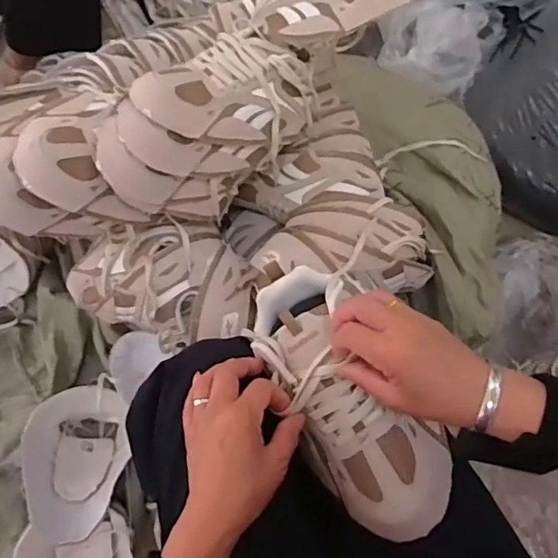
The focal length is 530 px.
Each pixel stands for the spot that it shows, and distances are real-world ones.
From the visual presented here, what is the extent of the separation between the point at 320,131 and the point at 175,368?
0.382m

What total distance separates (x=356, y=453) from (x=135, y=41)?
1.946ft

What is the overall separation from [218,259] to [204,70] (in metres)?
0.216

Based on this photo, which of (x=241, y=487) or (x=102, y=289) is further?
(x=102, y=289)

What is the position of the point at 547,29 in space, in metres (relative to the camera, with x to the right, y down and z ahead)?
(0.490, -0.455, 0.969)

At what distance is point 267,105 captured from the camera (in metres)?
0.615

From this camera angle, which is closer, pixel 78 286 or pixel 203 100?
pixel 203 100

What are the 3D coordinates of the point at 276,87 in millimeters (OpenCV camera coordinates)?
(-3, -220, 615)

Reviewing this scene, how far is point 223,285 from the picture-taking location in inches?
24.73

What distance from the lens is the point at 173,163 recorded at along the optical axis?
579 mm

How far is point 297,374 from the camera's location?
1.547 feet

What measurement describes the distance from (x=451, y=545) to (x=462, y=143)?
1.918 ft

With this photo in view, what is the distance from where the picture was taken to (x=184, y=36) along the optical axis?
713mm

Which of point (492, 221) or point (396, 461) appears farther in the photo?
point (492, 221)

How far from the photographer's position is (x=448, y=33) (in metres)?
1.002

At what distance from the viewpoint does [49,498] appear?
2.311 feet

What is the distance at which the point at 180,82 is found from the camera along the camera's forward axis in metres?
0.562

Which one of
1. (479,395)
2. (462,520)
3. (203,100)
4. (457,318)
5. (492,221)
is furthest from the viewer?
(492,221)

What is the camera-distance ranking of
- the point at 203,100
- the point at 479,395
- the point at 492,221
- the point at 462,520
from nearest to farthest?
the point at 479,395, the point at 462,520, the point at 203,100, the point at 492,221

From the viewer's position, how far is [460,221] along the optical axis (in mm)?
742

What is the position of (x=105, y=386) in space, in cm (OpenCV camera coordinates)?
(-26.5, 16.4, 81.3)

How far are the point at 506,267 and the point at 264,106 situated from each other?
1.558 ft

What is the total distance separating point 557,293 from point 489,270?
0.211 metres
